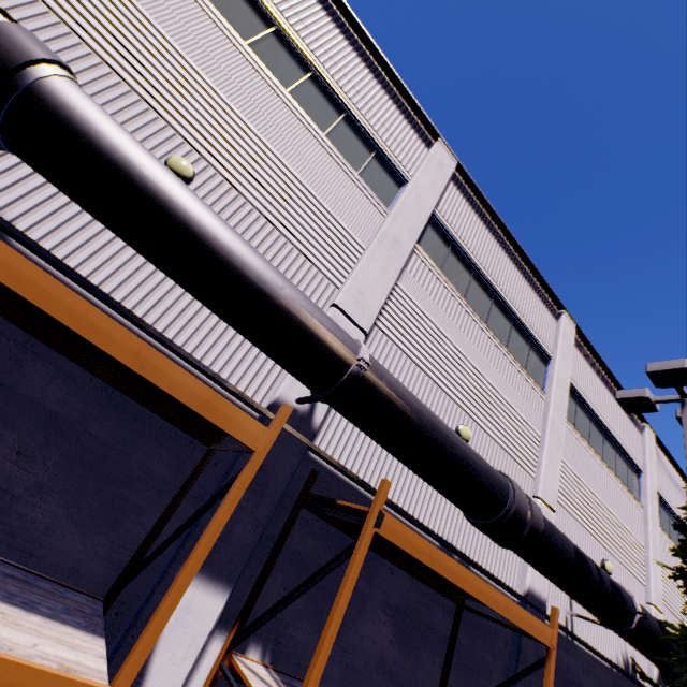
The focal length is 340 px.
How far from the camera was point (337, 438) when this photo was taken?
21.0 ft

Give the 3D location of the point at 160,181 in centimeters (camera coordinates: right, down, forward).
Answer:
(-208, -184, 391)

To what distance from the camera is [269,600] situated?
201 inches

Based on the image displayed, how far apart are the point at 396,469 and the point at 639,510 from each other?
44.2ft

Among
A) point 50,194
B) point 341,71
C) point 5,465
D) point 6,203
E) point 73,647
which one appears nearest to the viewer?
point 73,647

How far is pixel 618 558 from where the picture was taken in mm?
11914

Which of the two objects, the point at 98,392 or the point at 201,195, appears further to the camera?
the point at 201,195

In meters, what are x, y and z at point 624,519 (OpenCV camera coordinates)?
(10.51, 6.57, 12.86)

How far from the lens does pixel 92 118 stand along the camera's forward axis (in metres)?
3.64

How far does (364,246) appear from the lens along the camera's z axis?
7922mm

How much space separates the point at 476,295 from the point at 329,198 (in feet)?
18.1

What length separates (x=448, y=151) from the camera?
1071cm

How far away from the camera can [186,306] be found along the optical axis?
5324 mm

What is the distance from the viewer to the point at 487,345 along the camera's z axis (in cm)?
1003

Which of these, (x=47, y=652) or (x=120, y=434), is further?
(x=120, y=434)

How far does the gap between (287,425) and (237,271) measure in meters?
2.63

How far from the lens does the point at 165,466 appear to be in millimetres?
4707

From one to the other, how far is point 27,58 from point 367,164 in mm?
6860

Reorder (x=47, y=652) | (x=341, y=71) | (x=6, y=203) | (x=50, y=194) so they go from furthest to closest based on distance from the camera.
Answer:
(x=341, y=71) > (x=50, y=194) > (x=6, y=203) > (x=47, y=652)

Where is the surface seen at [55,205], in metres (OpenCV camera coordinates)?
(-3.88, -1.86, 4.62)

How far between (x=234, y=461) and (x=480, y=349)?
739cm

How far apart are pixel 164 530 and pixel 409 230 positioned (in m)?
7.88

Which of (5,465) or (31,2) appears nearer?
(5,465)
